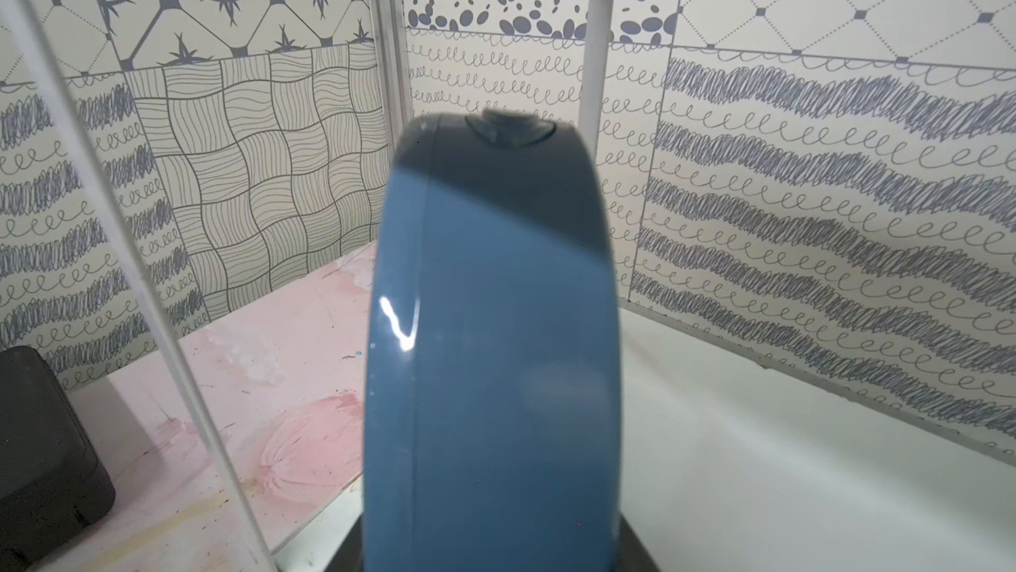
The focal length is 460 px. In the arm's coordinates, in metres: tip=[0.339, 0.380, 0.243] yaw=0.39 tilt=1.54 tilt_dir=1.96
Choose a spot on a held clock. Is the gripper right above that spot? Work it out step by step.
Held clock: pixel (499, 365)
Going straight down, the gripper lands at: (482, 530)
Error right in the picture ~ 0.002 m
Error up in the picture ~ -0.008 m (measured parallel to the ground, though from here the point appears above the landing spot)
Picture right, in the arm's axes = (cos(yaw), sin(yaw)) = (cos(0.39), sin(0.39)) = (0.925, 0.380)
Picture up, in the arm's axes = (-sin(yaw), cos(yaw)) = (-0.380, 0.925)
Move = error right * picture right + error up * picture up = 0.002 * (0.925, 0.380) + (-0.008) * (-0.380, 0.925) = (0.005, -0.007) m
Target = tip + move = (0.339, 0.380) + (0.005, -0.007) = (0.344, 0.373) m
Length of the move = sqrt(0.005**2 + (-0.007)**2) = 0.009 m
Lined up (within 0.02 m)? 0.009 < 0.02, so yes
